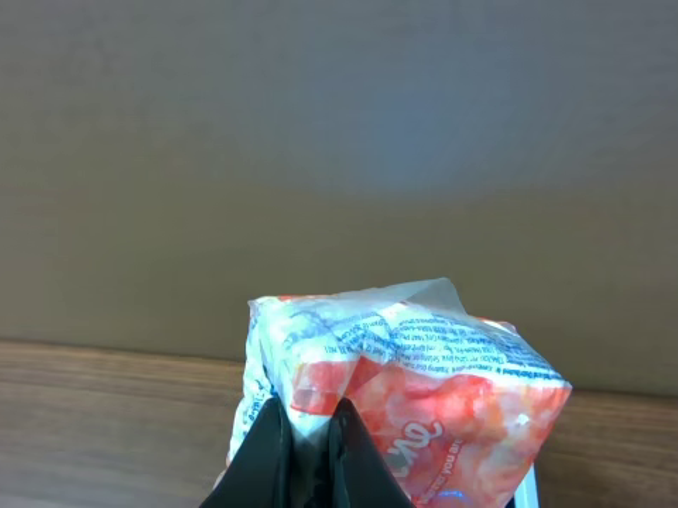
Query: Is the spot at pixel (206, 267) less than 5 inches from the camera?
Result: No
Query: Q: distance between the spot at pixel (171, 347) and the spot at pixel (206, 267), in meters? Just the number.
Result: 0.080
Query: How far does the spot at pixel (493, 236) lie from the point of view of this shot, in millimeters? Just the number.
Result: 206
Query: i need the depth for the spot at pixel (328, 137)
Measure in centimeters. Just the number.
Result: 18.7
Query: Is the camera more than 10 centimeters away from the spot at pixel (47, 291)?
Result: Yes
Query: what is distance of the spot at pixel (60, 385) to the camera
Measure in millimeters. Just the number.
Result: 282
